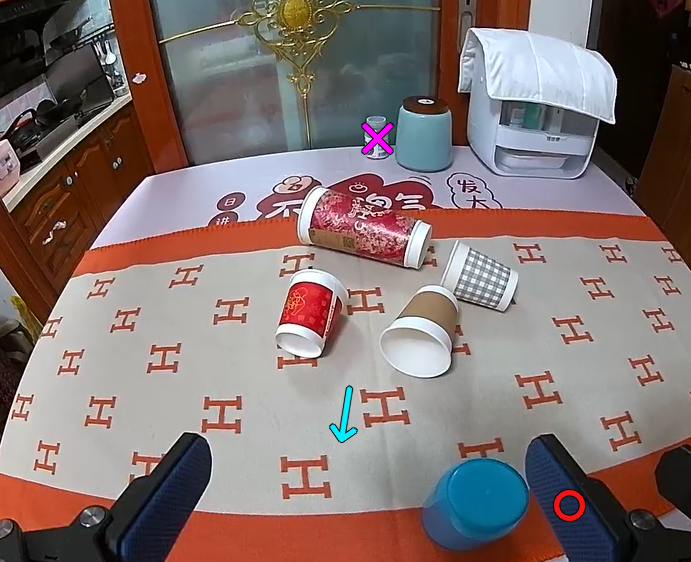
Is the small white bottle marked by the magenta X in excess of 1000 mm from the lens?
No.
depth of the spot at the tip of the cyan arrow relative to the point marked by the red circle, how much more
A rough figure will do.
Roughly 280 mm.
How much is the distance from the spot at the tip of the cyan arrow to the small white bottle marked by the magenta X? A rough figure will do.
Roughly 619 mm.
